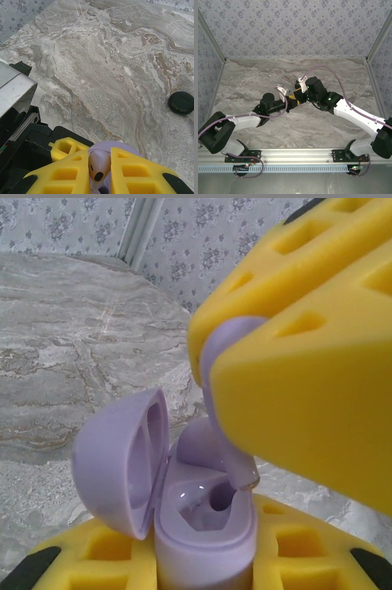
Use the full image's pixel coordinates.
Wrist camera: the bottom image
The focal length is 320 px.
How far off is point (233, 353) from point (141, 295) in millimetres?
614

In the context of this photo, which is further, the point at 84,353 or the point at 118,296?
the point at 118,296

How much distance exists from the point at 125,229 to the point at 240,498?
793mm

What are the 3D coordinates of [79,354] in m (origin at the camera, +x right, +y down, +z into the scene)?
(-0.145, -0.049, 0.400)

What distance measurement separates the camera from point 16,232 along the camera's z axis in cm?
53.4

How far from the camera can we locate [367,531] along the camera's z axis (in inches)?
15.88

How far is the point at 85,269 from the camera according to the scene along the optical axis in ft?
1.94

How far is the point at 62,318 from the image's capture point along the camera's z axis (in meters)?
0.44

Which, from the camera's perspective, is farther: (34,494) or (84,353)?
(84,353)

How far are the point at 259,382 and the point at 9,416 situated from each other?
1.002 ft

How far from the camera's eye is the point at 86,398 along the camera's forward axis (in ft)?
1.15

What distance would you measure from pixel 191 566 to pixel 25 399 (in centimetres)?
30.5

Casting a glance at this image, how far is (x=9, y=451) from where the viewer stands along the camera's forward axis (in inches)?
10.42

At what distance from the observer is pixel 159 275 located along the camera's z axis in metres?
0.77

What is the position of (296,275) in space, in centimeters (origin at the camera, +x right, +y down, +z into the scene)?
(1.8, -2.1, 5.5)

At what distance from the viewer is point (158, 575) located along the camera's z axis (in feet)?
0.20

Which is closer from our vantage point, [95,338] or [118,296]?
[95,338]
